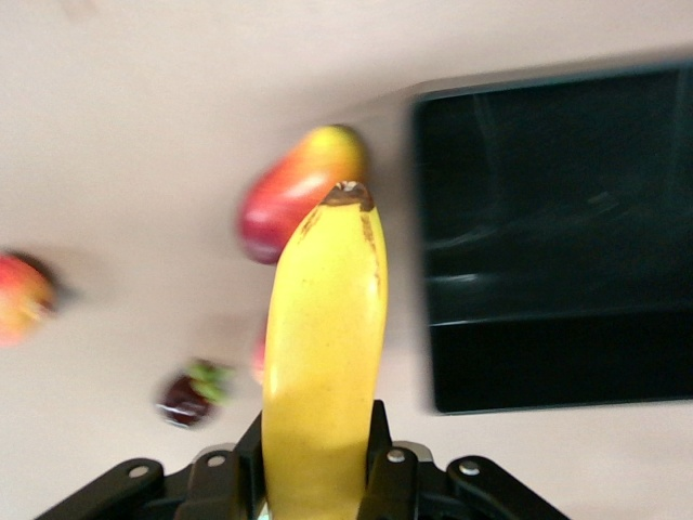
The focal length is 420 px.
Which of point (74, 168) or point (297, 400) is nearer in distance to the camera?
point (297, 400)

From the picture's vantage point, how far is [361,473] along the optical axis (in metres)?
0.121

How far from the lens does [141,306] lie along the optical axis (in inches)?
16.43

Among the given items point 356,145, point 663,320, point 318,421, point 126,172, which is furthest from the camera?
point 663,320

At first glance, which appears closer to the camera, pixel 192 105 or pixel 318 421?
pixel 318 421

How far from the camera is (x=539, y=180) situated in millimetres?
330

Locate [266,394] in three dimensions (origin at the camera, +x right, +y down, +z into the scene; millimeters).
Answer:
(-25, 38, 124)

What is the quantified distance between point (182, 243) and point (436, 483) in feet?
1.073

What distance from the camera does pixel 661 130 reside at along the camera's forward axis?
1.000 feet

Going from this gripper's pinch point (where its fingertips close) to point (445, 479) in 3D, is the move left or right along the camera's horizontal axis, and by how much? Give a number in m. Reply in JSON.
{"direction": "right", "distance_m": 0.036}

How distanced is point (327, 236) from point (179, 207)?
0.276m

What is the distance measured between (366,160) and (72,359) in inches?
15.51

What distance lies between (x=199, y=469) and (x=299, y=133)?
263 millimetres

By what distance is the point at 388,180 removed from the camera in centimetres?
33.8

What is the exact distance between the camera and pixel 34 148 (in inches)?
13.32

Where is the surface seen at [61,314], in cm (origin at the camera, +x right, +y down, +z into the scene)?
(-29.8, 5.2, 42.9)

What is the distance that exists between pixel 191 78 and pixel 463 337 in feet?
1.033

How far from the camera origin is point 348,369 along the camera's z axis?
120mm

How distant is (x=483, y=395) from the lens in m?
0.335

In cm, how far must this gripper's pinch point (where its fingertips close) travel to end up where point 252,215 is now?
17.8

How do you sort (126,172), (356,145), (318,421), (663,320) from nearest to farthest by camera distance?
(318,421)
(356,145)
(126,172)
(663,320)

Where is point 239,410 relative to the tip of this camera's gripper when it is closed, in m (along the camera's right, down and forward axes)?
(-0.119, 0.108, 0.326)

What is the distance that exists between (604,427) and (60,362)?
2.036 feet

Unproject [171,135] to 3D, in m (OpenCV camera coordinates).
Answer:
(-0.140, -0.101, 0.327)

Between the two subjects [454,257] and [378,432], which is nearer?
[378,432]

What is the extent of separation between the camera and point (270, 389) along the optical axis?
12.2 centimetres

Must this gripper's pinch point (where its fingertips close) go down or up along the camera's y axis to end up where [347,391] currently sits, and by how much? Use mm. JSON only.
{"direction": "up", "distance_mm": 26}
